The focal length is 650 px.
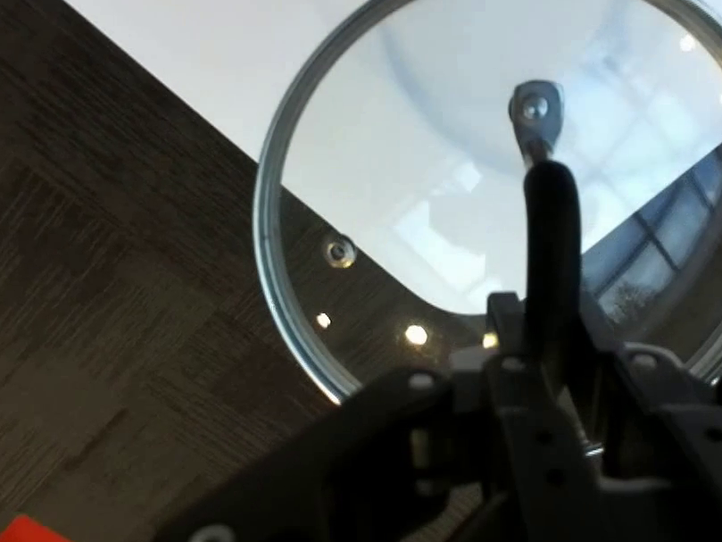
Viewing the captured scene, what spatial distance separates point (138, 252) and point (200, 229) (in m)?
0.109

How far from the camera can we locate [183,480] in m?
1.261

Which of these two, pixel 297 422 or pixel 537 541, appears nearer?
pixel 537 541

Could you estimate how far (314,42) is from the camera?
276mm

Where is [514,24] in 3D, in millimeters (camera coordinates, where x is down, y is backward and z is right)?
(-80, -207, 50)

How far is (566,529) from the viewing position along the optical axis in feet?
0.246

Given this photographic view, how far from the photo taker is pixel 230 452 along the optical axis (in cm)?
122.3

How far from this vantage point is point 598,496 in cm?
8.4

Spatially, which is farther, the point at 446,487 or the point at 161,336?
the point at 161,336

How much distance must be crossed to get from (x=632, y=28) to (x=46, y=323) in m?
1.104

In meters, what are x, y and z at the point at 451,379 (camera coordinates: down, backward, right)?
(0.021, -0.125, 0.017)

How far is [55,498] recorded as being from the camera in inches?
51.06

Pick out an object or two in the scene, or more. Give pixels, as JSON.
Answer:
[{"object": "glass lid", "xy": [450, 102]}]

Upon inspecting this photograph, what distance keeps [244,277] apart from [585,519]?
0.997 m

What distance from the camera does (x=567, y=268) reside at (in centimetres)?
14.4

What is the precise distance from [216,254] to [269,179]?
0.839 metres

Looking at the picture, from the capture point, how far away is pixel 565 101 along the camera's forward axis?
0.220 meters
